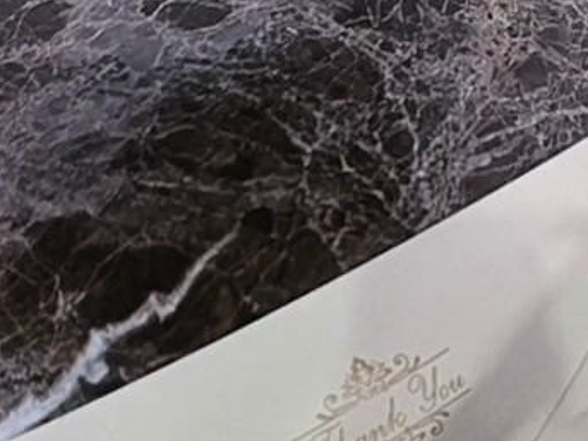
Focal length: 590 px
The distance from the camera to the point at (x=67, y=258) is 10.5 cm.
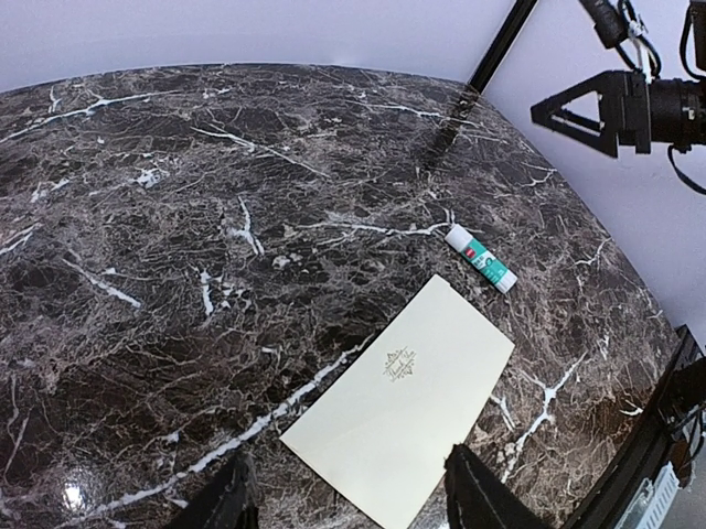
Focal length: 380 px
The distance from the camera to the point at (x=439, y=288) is 35.7 cm.
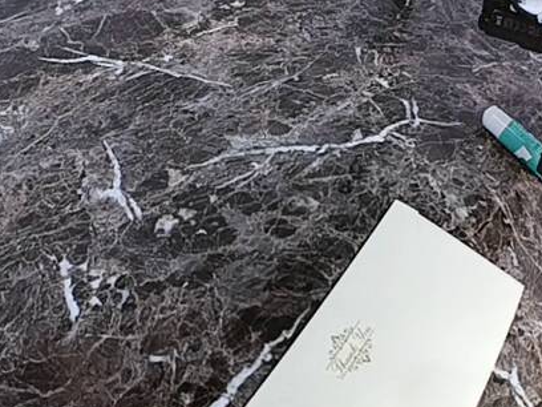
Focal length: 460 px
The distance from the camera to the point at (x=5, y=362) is 21.1 cm.
